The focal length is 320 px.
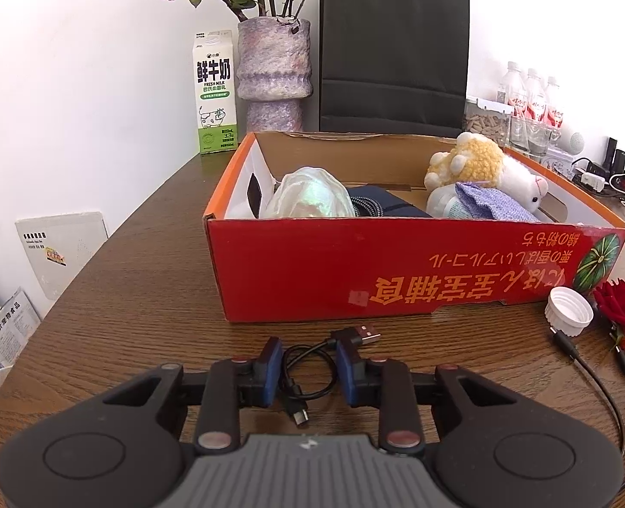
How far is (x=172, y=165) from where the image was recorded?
0.668m

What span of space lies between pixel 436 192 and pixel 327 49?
350 millimetres

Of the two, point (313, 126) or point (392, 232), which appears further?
point (313, 126)

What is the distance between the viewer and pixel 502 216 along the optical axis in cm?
20.2

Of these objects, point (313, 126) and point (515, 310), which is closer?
point (515, 310)

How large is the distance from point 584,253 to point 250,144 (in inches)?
12.32

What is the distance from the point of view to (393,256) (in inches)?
6.53

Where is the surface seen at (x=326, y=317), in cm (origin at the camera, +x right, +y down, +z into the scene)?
(0.8, 3.8, 19.1)

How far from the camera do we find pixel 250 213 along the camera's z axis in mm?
231

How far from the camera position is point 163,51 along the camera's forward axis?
526 mm

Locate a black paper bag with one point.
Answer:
(395, 56)

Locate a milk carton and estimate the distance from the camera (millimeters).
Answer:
[216,95], 504 millimeters

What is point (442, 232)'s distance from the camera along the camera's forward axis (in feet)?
0.519

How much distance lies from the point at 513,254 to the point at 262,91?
45.3 centimetres

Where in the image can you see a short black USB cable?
(358, 337)

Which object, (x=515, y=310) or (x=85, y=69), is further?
(x=85, y=69)

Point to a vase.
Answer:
(274, 78)

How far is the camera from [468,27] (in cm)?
40.0

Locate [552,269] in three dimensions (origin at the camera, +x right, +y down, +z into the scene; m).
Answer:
(0.172, 0.009, 0.184)

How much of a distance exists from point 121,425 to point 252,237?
0.362 ft

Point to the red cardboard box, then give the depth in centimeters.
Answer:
(399,276), 17.5 centimeters

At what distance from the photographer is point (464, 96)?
0.471 m
